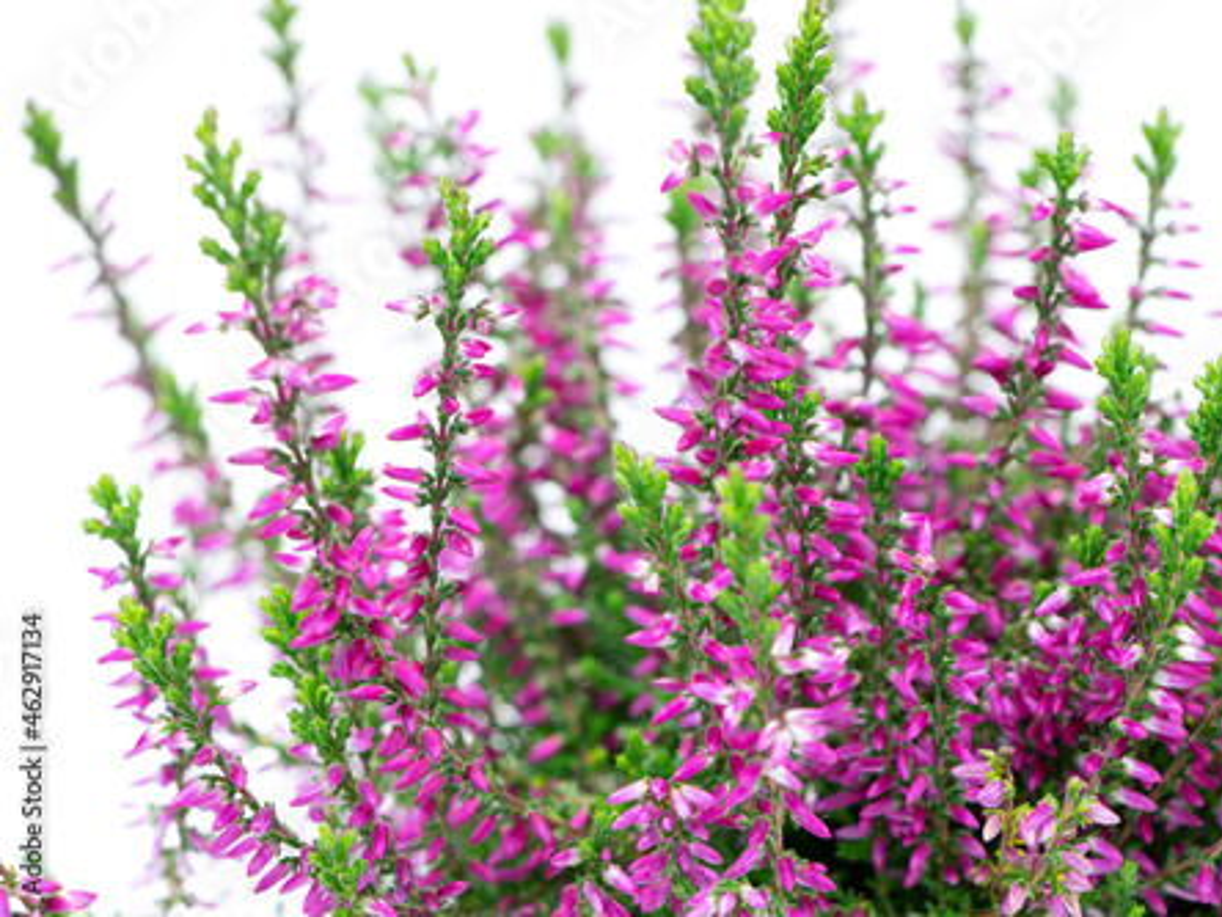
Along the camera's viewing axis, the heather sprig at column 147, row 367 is 33.6 centimetres out.
